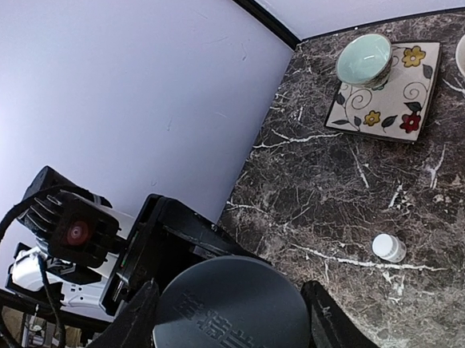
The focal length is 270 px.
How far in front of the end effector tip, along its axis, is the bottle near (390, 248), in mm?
roughly 146 mm

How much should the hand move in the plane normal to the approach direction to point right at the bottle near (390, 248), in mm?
right by 194 mm / down by 136 mm

